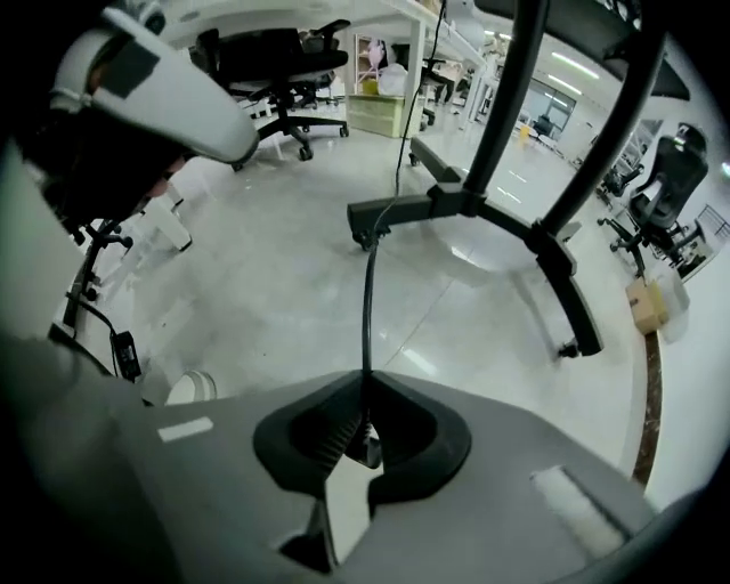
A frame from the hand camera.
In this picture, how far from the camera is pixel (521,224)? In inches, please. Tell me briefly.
11.3 inches or so.
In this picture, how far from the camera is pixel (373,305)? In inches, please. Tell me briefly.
12.2 inches or so.
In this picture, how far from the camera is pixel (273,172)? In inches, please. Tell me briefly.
22.1 inches or so.
